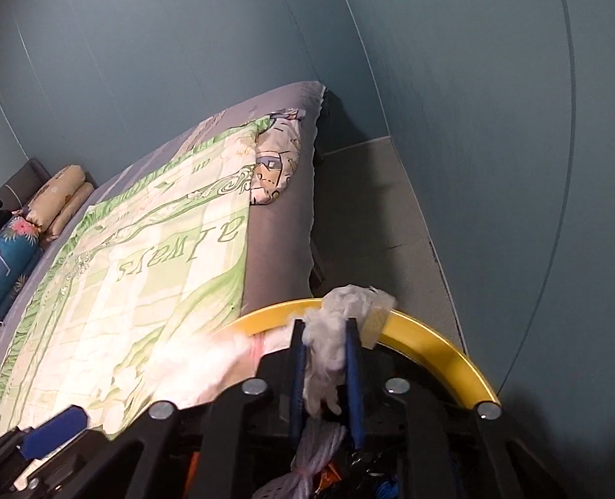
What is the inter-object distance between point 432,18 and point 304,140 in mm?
677

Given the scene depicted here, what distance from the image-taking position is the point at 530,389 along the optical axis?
0.256 m

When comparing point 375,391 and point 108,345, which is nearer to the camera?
point 375,391

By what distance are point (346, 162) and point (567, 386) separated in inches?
59.94

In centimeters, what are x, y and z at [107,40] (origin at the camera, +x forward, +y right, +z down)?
(120.6, -124.7, -127.2)

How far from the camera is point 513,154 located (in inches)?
8.63

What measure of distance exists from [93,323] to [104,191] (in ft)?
4.983

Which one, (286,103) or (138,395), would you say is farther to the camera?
(286,103)

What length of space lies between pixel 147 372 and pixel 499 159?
497mm

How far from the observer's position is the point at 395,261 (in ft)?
3.174

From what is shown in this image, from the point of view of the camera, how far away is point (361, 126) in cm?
160.5

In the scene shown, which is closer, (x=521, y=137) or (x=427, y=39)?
(x=521, y=137)

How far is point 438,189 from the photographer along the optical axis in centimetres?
65.5

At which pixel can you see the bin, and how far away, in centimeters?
[427,330], 18.2 centimeters

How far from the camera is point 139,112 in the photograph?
1.568 meters

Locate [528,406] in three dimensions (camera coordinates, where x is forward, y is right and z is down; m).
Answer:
(0.262, 0.269, 0.196)

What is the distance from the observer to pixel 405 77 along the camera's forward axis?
61.1 centimetres

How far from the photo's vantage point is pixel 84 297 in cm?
61.1
